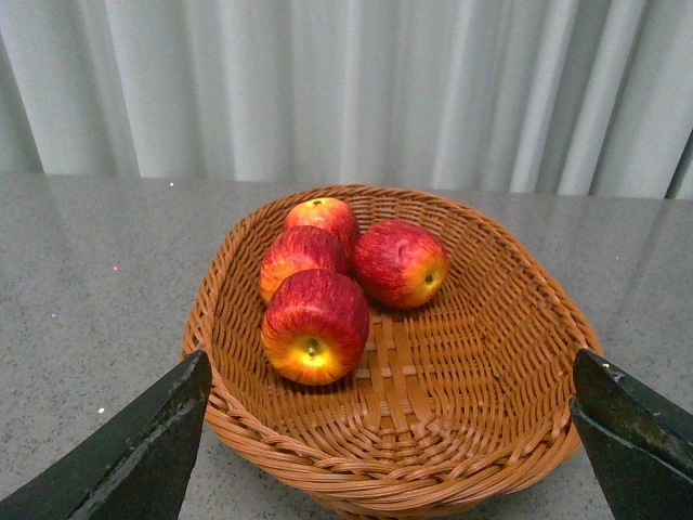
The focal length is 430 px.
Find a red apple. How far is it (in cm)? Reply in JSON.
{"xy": [301, 248], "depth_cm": 30.8}
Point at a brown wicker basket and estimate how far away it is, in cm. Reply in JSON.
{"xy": [448, 419], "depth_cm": 25.7}
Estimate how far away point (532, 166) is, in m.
0.639
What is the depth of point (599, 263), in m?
0.464
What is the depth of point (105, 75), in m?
0.619
